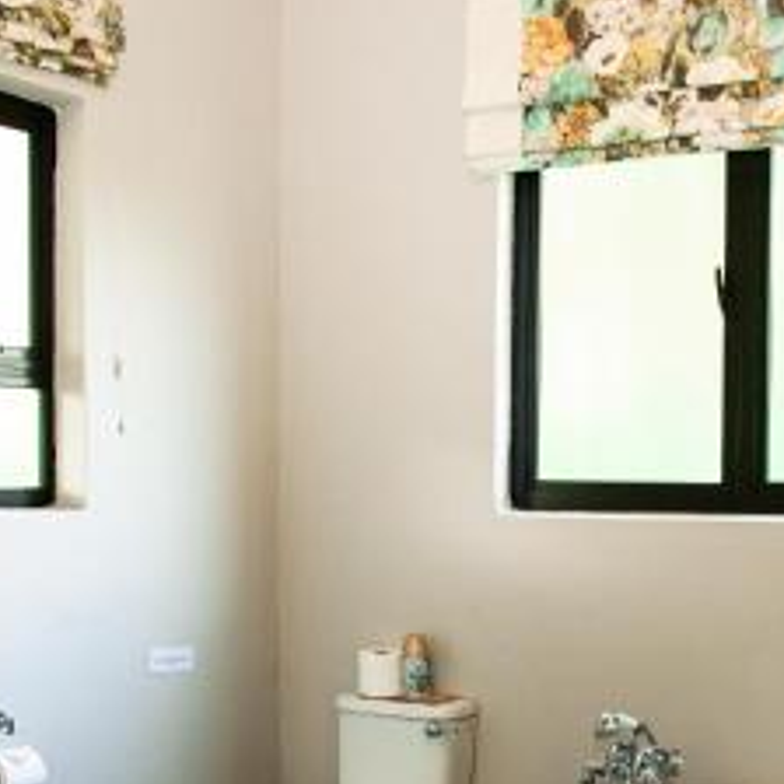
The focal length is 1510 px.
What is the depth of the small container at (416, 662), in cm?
370.1
